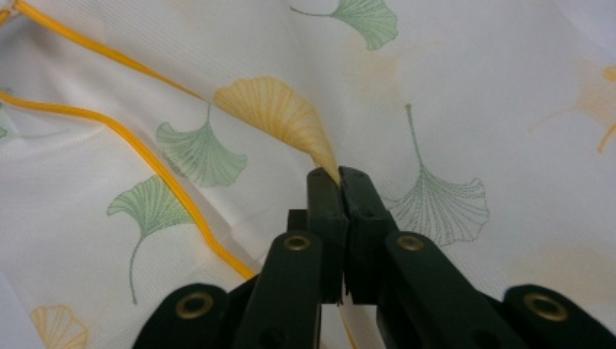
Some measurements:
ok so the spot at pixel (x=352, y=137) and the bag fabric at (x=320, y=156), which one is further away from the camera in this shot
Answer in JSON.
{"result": "spot at pixel (x=352, y=137)"}
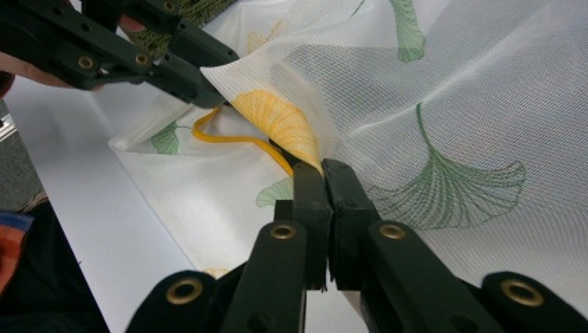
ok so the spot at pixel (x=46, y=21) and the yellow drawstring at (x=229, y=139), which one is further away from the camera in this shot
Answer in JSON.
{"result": "yellow drawstring at (x=229, y=139)"}
